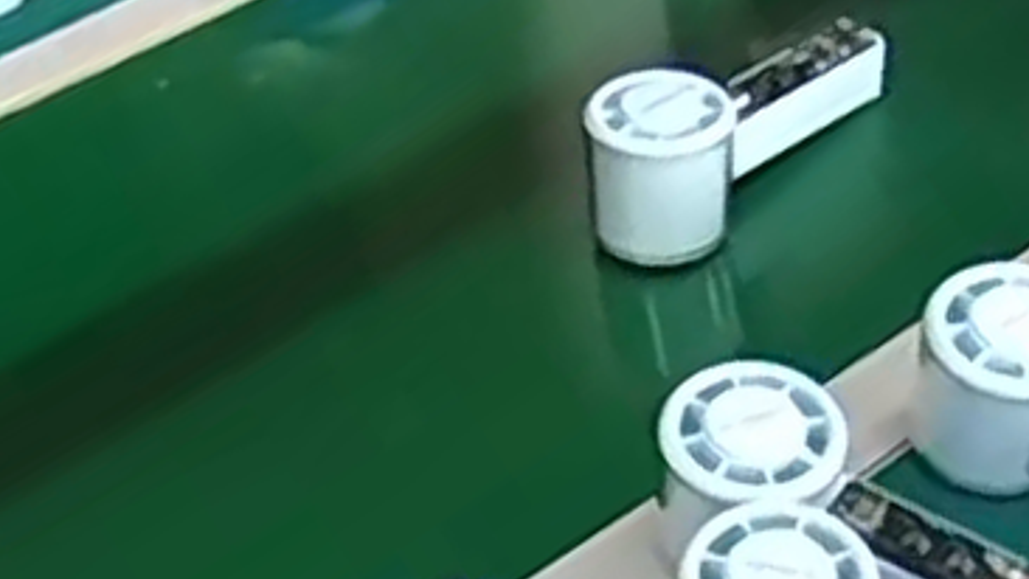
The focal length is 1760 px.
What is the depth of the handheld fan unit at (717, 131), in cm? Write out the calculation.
Endpoints: (588, 163), (884, 90)
True size ≈ 12.6 cm
Size in the image = √((884 − 588)² + (163 − 90)²) = 305 px
Depth = focal length × true size ÷ size in the image = 1760 × 12.6 ÷ 305 = 72.7 cm
